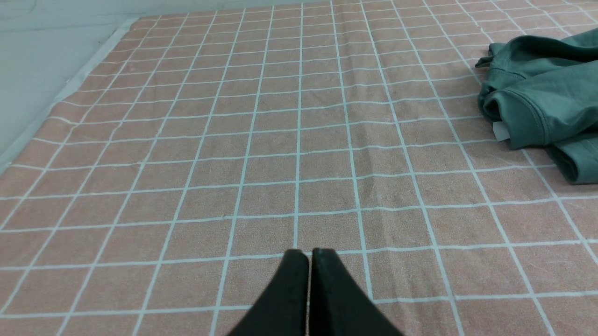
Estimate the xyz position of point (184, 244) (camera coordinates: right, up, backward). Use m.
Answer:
(-0.084, -0.052, -0.307)

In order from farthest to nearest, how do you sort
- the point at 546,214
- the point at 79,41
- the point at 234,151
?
the point at 79,41 > the point at 234,151 > the point at 546,214

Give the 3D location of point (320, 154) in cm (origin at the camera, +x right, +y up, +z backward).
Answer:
(1.8, 1.7, -37.5)

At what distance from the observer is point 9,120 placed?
498mm

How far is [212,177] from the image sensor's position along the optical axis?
36.5cm

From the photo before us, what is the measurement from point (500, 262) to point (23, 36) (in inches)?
32.36

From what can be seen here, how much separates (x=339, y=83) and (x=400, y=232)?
23.2 centimetres

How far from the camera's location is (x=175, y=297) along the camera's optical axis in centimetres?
27.2

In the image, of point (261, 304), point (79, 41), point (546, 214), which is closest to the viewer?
point (261, 304)

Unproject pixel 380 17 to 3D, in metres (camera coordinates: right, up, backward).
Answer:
(0.118, 0.230, -0.623)

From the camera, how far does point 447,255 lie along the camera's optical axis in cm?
27.7

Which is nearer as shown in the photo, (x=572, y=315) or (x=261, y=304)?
(x=261, y=304)

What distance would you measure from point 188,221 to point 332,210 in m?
0.111

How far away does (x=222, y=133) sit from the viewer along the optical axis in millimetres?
418

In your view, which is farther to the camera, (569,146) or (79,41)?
(79,41)

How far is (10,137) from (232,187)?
289mm

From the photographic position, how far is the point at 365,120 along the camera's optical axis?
1.346 ft

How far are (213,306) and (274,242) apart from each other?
0.061 meters

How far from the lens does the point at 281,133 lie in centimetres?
40.8

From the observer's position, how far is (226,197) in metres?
0.343

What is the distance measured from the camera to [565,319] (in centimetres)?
23.6

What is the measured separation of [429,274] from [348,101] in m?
0.226

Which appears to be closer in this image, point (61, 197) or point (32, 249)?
point (32, 249)
